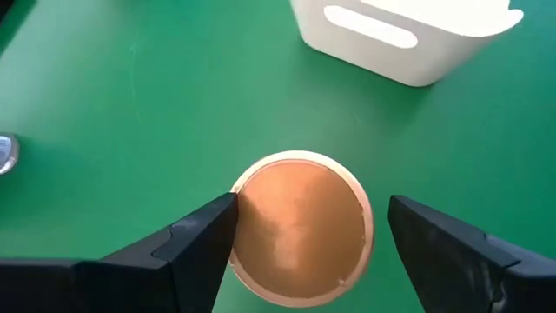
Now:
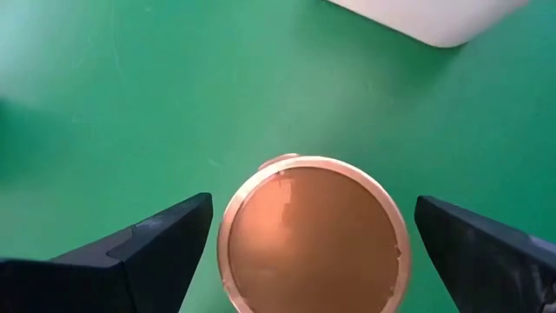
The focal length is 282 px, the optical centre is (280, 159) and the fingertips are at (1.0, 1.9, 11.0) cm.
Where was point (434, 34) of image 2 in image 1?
[407, 75]
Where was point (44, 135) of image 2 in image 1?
[61, 171]
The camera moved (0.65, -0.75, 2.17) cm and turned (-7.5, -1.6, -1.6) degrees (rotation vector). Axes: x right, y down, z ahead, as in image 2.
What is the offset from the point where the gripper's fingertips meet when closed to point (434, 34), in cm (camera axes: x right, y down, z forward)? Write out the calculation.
In image 1: (407, 75)
Lens distortion: small
With the camera's turn undone = (407, 75) rotated by (7.5, 1.6, 1.6) degrees = (426, 35)
Disparity in x = 426 - 434 = -8 px, too small to triangulate
Depth ≈ 16.3 cm
Right of the camera = (x - centre x) × depth / focal length = (434 - 280) × 16.3 / 282 = 8.9 cm
Down from the camera = (y - centre y) × depth / focal length = (34 - 159) × 16.3 / 282 = -7.2 cm
Offset = (right, down, depth) - fingertips = (8.9, -7.2, 16.3) - (1.0, 1.9, 11.0) = (7.9, -9.1, 5.3) cm
Between the fingers? no
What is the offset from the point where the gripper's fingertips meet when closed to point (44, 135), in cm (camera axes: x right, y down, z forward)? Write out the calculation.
In image 1: (61, 171)
Lens distortion: small
With the camera's turn undone = (61, 171) rotated by (7.5, 1.6, 1.6) degrees = (73, 128)
Disparity in x = 73 - 44 = 29 px
Pixels from centre = 73 - 280 = -207 px
Depth = (focal length × move right - pixels from centre × move ahead) / disparity = (282 × 0.65 - (-207) × 2.17) / 29 = (183.3 - (-449.19)) / 29 = 632.49 / 29 = 21.8 cm
Right of the camera ≈ -18.5 cm
Down from the camera ≈ -1.9 cm
Offset = (right, down, depth) - fingertips = (-18.5, -1.9, 21.8) - (1.0, 1.9, 11.0) = (-19.5, -3.8, 10.8) cm
Between the fingers? no
